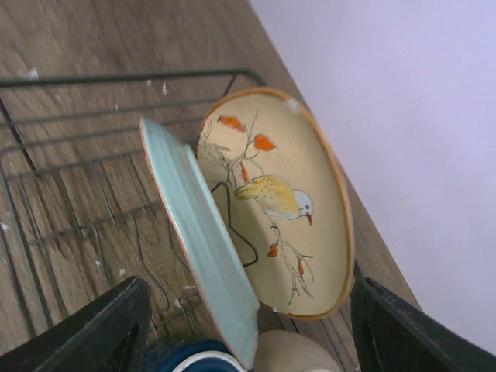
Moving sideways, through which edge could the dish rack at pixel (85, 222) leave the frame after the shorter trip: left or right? left
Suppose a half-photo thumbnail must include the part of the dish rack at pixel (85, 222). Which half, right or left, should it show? left
